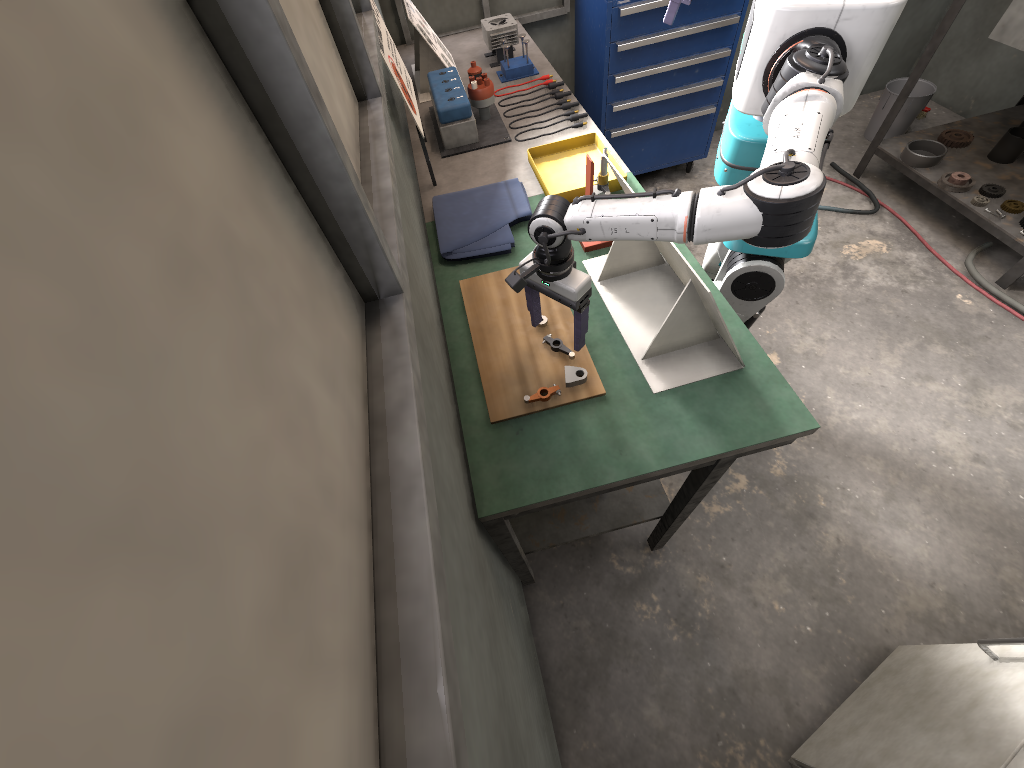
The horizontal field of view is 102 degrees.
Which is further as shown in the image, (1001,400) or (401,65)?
(1001,400)

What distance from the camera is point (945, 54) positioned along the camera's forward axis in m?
2.597

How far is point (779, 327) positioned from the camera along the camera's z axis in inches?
74.62

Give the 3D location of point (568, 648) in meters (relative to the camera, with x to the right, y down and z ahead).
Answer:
(0.181, 0.846, 1.322)

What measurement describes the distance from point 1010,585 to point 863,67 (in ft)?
5.255

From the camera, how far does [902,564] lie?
133.6 cm

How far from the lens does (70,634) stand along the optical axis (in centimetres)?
9.5

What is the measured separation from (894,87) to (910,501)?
2564 mm

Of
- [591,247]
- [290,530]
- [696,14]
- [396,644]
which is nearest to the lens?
[290,530]

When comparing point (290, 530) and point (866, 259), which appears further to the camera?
point (866, 259)

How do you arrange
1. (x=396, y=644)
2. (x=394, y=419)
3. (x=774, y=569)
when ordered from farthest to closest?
(x=774, y=569) → (x=394, y=419) → (x=396, y=644)

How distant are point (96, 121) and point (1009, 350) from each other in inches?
105.55

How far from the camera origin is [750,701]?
1.198m

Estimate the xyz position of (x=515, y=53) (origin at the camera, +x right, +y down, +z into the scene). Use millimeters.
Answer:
(16, -1481, 1852)

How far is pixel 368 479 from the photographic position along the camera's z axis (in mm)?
299

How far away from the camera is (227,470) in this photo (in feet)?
0.524

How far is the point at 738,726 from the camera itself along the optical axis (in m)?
1.172

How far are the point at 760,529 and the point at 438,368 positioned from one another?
131.9 cm

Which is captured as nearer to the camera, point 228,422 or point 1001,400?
point 228,422

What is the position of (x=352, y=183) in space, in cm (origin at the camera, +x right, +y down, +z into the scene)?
(-12.1, -15.2, 31.3)

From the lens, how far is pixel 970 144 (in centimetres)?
214.5

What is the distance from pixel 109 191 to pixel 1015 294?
2939mm

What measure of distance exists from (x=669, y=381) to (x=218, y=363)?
795 mm
